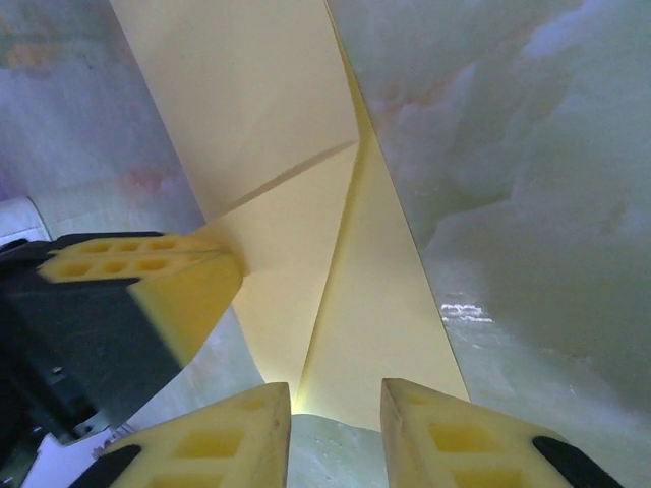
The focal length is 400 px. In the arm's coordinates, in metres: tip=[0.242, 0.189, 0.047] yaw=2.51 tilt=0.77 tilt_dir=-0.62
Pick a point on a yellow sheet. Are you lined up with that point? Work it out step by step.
Yellow sheet: at (279, 183)
Going straight down, the gripper lands at: (420, 329)
Gap right in the image ≈ -0.058 m
Gap up in the image ≈ 0.035 m
Image right, in the arm's axes = (cos(yaw), sin(yaw)) = (cos(2.51), sin(2.51)) = (-0.807, 0.590)
Image up, in the arm's axes = (-sin(yaw), cos(yaw)) = (-0.590, -0.807)
Move = gap right * image right + gap up * image up = -0.058 * (-0.807, 0.590) + 0.035 * (-0.590, -0.807) = (0.026, -0.062) m
New position = tip + move = (0.242, 0.189) + (0.026, -0.062) = (0.268, 0.127) m
Distance to move = sqrt(0.026^2 + (-0.062)^2) = 0.067 m
Lined up (within 0.02 m)? 0.067 >= 0.02, so no
